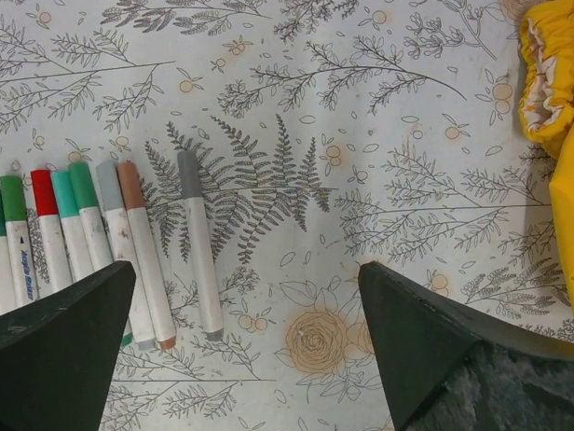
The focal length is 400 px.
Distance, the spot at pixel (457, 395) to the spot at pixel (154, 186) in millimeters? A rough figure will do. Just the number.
222
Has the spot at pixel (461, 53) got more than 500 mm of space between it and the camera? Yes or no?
No
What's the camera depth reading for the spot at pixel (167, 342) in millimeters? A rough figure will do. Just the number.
249
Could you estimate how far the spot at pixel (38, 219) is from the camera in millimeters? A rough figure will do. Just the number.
253
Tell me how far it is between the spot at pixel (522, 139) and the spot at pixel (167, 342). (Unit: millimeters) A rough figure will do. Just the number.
265
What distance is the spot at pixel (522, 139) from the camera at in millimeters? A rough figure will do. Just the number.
278
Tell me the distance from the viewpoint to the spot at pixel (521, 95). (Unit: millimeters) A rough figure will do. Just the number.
278
